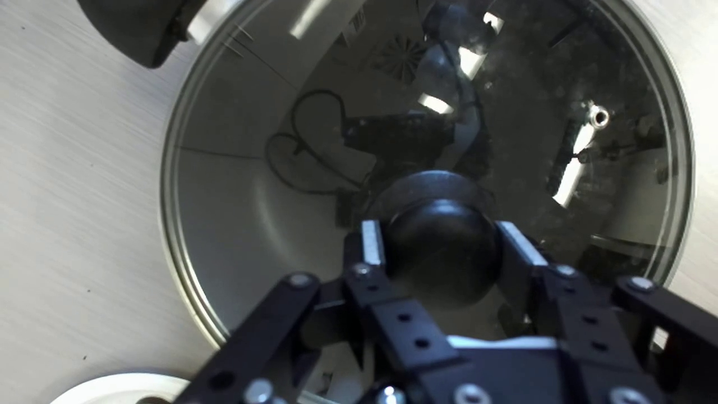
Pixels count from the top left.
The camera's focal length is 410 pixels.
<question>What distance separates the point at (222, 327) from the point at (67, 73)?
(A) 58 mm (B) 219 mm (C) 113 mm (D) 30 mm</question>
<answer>B</answer>
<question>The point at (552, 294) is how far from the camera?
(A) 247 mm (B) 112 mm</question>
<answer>B</answer>
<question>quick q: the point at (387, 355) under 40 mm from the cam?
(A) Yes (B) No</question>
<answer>B</answer>
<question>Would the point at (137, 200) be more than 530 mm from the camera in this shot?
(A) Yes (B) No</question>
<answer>B</answer>
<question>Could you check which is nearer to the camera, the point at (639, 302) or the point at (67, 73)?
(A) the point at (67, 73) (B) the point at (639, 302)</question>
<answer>B</answer>
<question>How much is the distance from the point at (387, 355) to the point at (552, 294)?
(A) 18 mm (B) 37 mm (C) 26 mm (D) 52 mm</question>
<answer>D</answer>
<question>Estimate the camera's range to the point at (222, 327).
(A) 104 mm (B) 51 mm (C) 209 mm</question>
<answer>C</answer>
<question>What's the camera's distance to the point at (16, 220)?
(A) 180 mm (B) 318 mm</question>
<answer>B</answer>
